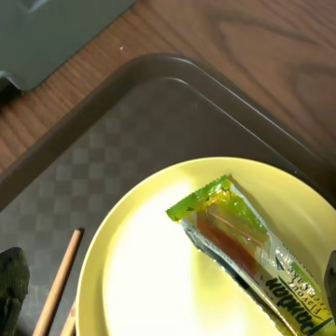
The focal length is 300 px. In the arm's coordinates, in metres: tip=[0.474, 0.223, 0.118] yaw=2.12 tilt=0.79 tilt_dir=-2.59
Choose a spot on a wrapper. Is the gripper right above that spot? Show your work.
Wrapper: pixel (251, 244)
Where the gripper would land: (173, 279)
Offset right in the picture ≈ 0.050 m
Offset up in the picture ≈ 0.021 m
Picture right, in the arm's axes = (cos(yaw), sin(yaw)) = (cos(2.12), sin(2.12)) = (-0.522, 0.853)
Picture up, in the arm's axes = (-sin(yaw), cos(yaw)) = (-0.853, -0.522)
Move = offset right × picture right + offset up × picture up = 0.050 × (-0.522, 0.853) + 0.021 × (-0.853, -0.522) = (-0.044, 0.032) m
Goal = tip + move = (0.474, 0.223) + (-0.044, 0.032) = (0.430, 0.255) m
Length of the move = √((-0.044)² + 0.032²) = 0.054 m
Lined up (within 0.02 m)? 0.054 ≥ 0.02, so no
